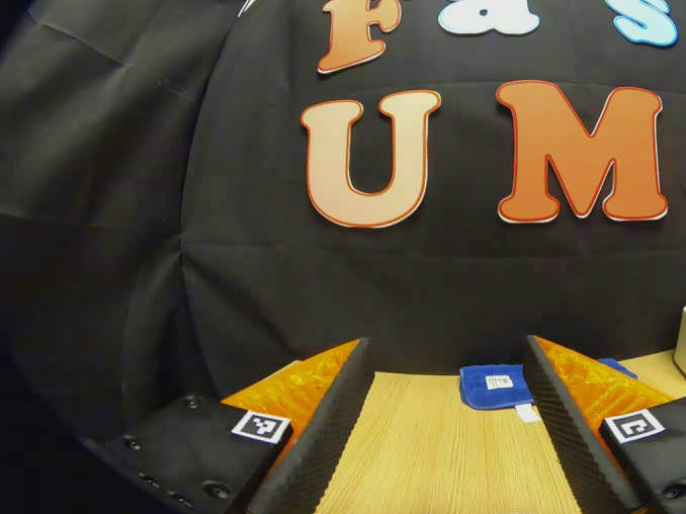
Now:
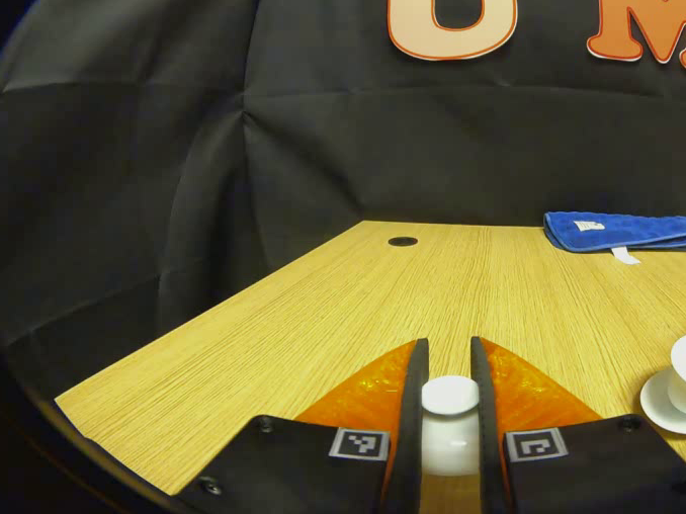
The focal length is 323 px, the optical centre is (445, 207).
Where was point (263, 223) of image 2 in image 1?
[206, 352]
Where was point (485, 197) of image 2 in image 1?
[401, 351]
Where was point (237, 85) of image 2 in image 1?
[174, 227]
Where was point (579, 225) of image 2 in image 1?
[489, 381]
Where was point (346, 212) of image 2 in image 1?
[279, 353]
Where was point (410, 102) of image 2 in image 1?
[327, 263]
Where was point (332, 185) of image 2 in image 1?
[265, 329]
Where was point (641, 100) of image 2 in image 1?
[557, 256]
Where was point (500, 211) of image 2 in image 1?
[417, 362]
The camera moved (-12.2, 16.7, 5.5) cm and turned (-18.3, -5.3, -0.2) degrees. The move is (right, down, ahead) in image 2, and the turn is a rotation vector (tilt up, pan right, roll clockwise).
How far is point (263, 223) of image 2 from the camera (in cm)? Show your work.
Same point in image 1: (206, 352)
Lens distortion: too large to triangulate
Depth by eye ~ 68.1 cm
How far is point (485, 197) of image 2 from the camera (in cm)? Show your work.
Same point in image 1: (401, 351)
Lens distortion: too large to triangulate
Depth by eye ~ 70.7 cm
